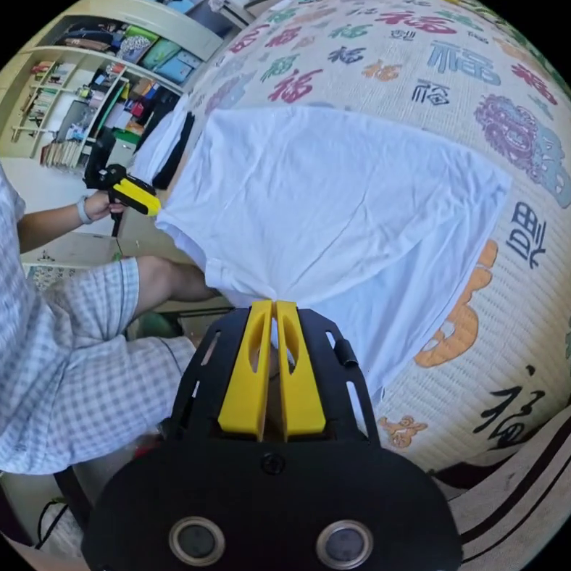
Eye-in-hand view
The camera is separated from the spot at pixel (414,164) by 217 millimetres.
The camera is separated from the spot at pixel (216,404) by 59 millimetres.
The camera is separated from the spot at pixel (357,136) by 256 millimetres.
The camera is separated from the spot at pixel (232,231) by 397 millimetres.
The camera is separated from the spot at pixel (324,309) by 306 millimetres.
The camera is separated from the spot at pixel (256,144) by 367 millimetres.
